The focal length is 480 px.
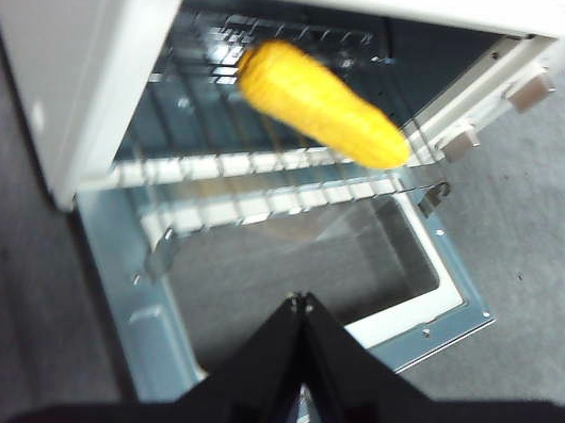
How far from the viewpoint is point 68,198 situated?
0.872 ft

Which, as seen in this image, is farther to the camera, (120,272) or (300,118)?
(300,118)

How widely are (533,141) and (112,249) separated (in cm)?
66.4

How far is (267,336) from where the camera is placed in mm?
103

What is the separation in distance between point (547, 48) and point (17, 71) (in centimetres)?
34.5

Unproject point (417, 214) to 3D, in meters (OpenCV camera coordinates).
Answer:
(0.120, 0.003, 0.427)

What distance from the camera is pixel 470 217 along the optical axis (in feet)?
1.74

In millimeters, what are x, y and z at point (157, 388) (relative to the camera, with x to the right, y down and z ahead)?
(-62, 88, 244)

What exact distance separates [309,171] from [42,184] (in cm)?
18.3

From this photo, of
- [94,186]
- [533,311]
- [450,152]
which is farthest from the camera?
[533,311]

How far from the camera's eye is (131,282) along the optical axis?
0.27 meters

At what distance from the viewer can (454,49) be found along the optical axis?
37.5cm

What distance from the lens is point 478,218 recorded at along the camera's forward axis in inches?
21.23

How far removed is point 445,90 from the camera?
15.29 inches

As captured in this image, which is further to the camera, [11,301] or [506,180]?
[506,180]

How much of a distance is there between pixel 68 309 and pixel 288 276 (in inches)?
5.98

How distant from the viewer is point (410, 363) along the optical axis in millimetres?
332

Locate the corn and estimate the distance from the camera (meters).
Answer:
(320, 106), 0.298 meters
